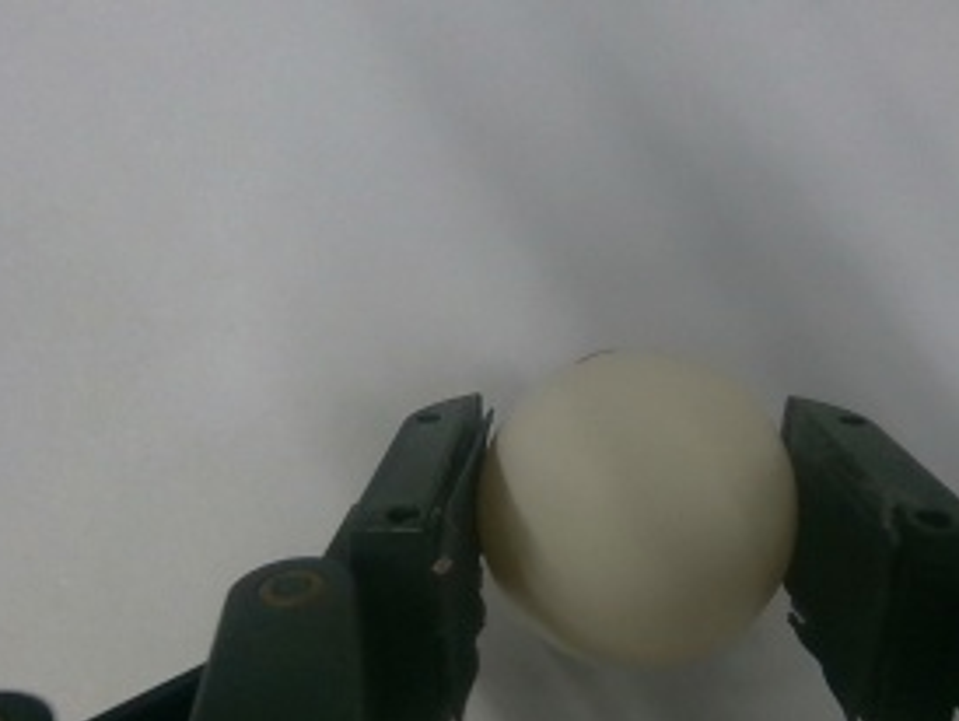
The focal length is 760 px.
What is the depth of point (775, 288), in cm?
13.3
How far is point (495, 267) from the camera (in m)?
0.129
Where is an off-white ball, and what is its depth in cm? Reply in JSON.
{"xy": [635, 481], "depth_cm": 7.0}
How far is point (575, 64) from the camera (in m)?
0.134
